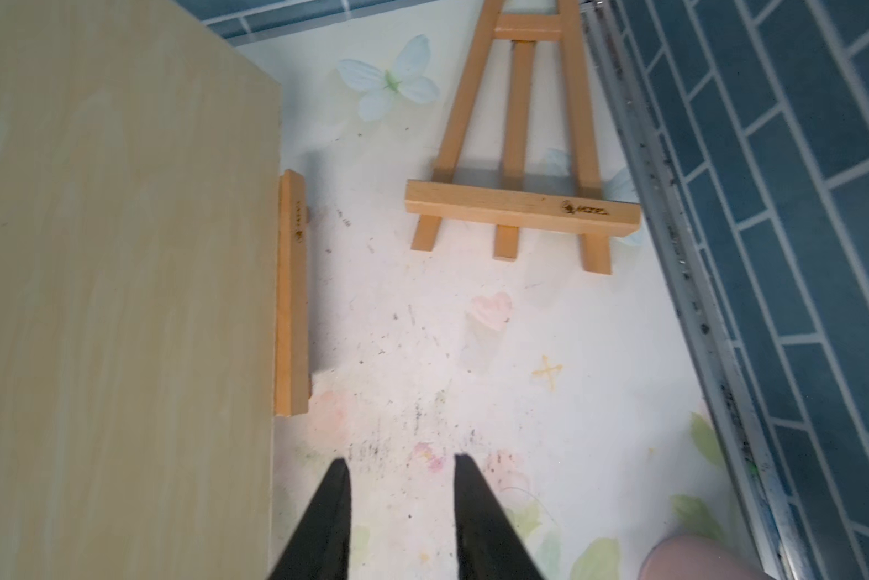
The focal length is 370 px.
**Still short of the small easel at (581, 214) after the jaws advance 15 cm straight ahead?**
yes

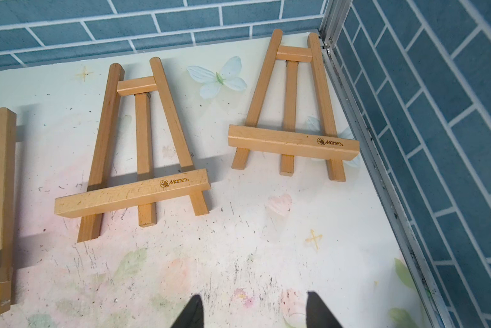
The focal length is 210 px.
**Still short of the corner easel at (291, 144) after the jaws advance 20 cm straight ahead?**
yes

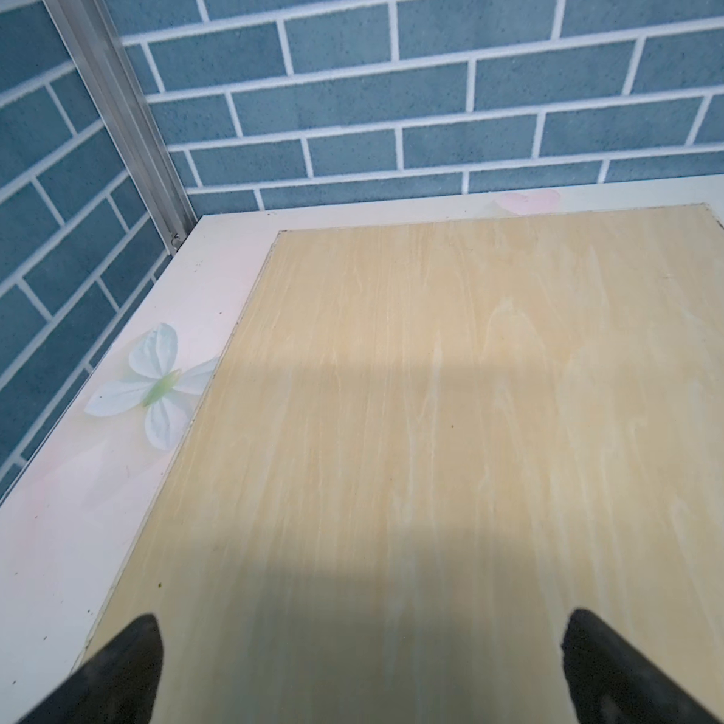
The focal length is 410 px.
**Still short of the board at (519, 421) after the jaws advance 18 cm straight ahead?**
no

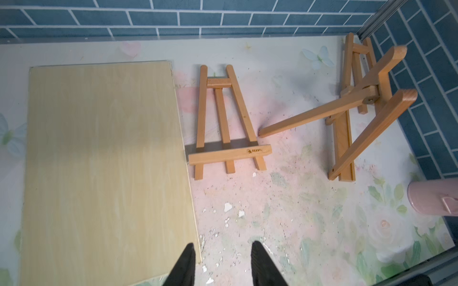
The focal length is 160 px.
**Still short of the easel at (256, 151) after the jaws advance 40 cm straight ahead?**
no

